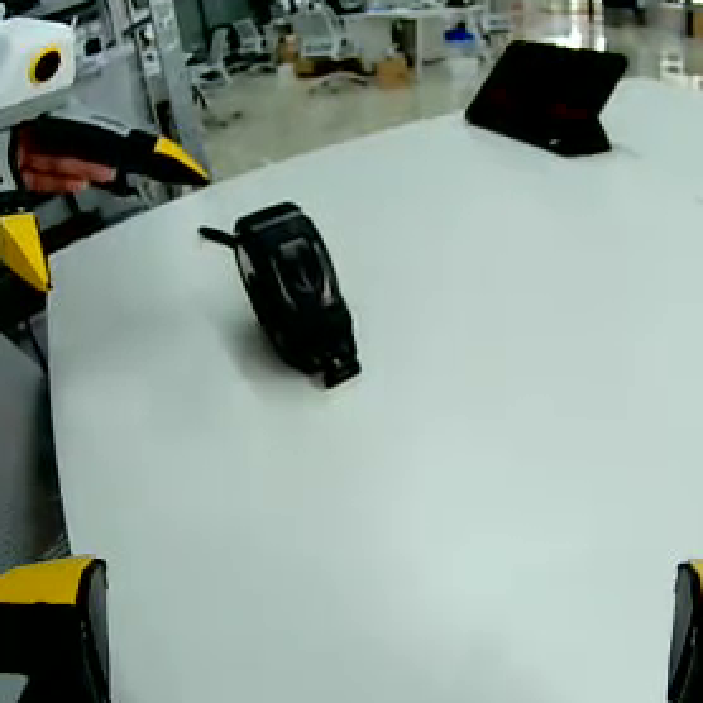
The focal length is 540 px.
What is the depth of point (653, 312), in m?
0.32
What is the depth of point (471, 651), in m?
0.17
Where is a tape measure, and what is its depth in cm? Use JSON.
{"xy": [302, 294], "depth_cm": 30.0}
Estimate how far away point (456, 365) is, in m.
0.30
